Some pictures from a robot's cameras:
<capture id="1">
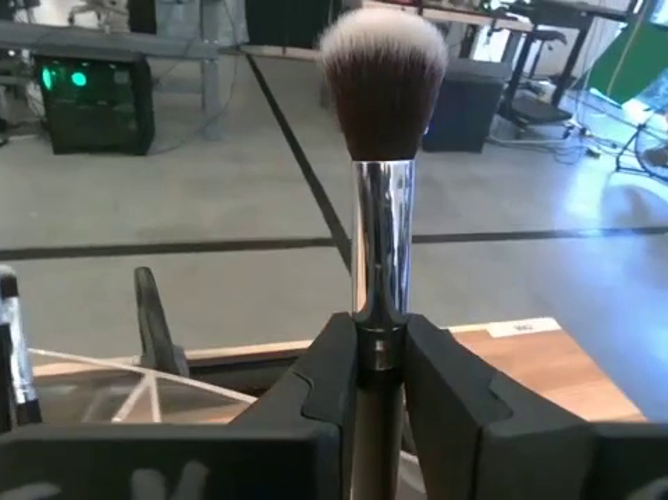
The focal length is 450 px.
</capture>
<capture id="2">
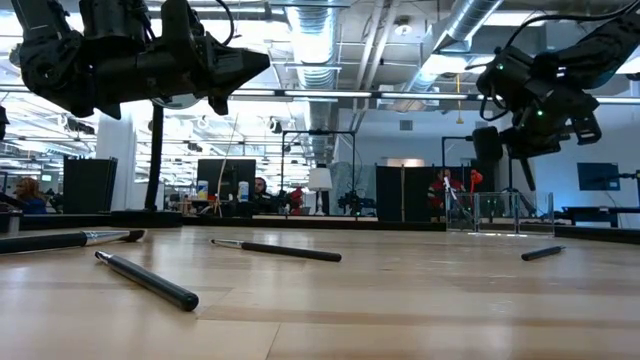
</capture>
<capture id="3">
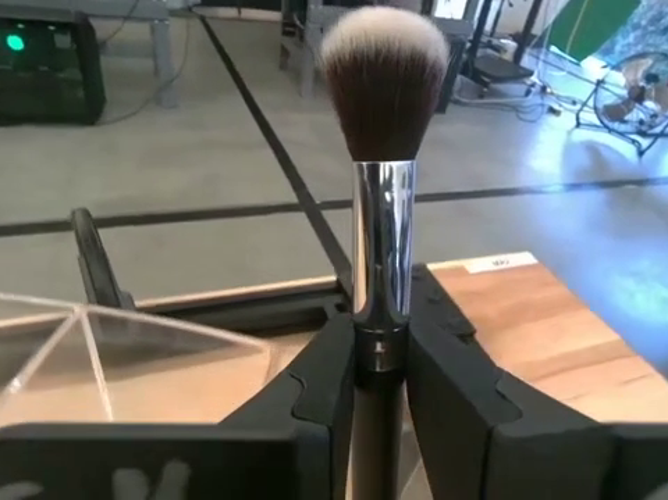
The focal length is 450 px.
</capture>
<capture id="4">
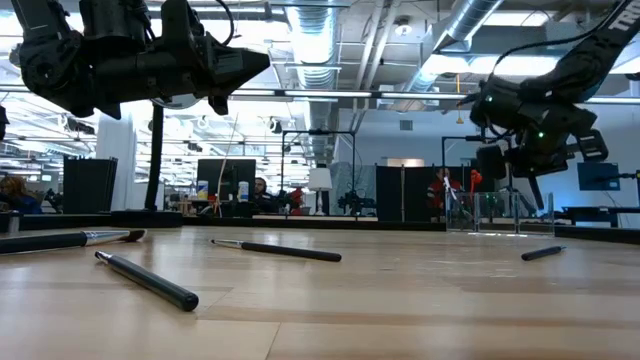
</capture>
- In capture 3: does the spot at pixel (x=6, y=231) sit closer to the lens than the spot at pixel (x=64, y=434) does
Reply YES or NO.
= NO
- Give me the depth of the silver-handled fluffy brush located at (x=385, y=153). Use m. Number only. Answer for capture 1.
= 0.09
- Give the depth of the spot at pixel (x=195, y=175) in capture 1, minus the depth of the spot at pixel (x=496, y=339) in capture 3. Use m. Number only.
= 2.04
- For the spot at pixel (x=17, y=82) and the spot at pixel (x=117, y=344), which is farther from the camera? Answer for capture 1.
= spot at pixel (x=17, y=82)
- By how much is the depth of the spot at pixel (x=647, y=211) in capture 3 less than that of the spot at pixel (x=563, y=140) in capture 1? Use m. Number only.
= 1.24
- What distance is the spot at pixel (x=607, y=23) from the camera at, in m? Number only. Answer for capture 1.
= 3.68
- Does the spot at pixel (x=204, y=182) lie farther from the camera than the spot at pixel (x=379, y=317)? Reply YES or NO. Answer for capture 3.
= YES
